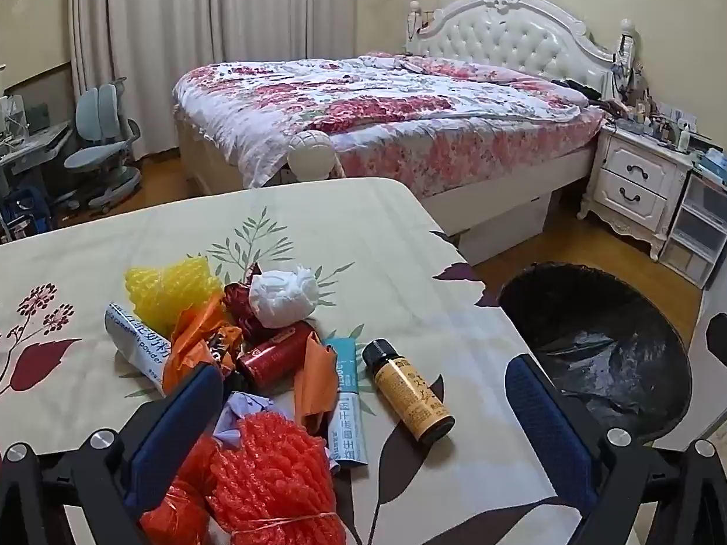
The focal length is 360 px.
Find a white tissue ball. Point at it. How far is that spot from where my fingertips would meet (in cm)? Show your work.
Where the fingertips would meet: at (358, 356), depth ≈ 13.1 cm
White tissue ball: at (281, 297), depth ≈ 21.0 cm
Forward = object depth - fingertip depth = 21.0 - 13.1 = 7.9 cm
Right of the fingertips ≈ -4.6 cm
Down from the fingertips ≈ -1.4 cm
Straight-line distance = √(forward² + right² + down²) = √(7.9² + (-4.6)² + (-1.4)²) = 9.2 cm
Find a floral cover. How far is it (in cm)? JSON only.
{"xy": [385, 116], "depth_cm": 79.8}
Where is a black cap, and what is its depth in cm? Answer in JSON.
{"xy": [381, 352], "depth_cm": 21.3}
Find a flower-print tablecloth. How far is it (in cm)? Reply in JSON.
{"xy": [64, 292], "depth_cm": 27.8}
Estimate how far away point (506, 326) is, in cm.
26.3
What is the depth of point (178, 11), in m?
1.96
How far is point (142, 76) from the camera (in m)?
2.08
